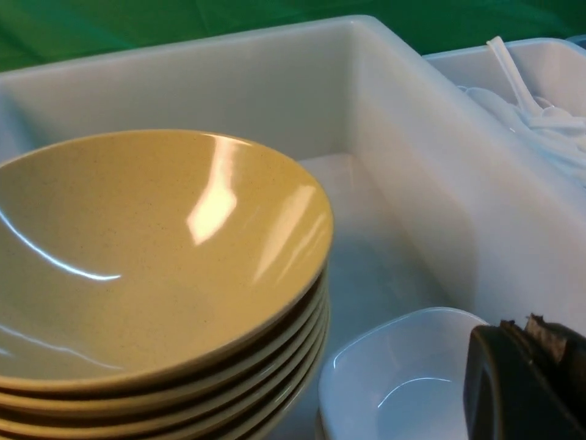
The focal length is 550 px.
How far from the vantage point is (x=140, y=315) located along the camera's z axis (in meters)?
0.35

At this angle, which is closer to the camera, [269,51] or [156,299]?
[156,299]

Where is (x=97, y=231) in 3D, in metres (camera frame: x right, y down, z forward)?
(-0.131, 0.008, 0.373)

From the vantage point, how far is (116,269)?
37.4cm

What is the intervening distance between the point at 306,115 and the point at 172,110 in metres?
0.14

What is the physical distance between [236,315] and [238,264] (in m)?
0.04

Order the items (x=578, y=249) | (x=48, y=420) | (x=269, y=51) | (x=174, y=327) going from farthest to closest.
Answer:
(x=269, y=51) → (x=174, y=327) → (x=578, y=249) → (x=48, y=420)

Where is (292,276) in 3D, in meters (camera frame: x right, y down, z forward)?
(0.000, 0.030, 0.293)

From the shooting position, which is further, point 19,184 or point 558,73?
point 558,73

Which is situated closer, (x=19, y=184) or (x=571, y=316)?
(x=571, y=316)

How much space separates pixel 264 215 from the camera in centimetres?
35.3

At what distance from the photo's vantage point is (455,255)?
42.2 cm

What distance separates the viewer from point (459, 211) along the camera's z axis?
0.41m

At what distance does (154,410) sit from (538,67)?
569 mm

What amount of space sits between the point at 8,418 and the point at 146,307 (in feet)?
0.43

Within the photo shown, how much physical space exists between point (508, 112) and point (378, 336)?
1.107 ft

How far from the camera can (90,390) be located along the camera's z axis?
0.21 metres

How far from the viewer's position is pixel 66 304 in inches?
13.69

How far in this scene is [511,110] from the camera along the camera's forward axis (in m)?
0.56

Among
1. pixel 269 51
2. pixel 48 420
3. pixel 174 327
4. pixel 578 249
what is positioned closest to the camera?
pixel 48 420

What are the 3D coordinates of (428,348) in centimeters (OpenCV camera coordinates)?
(8.3, 7.8, 33.3)

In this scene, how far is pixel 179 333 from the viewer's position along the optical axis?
0.33 metres

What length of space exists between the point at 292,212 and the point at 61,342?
0.15 m
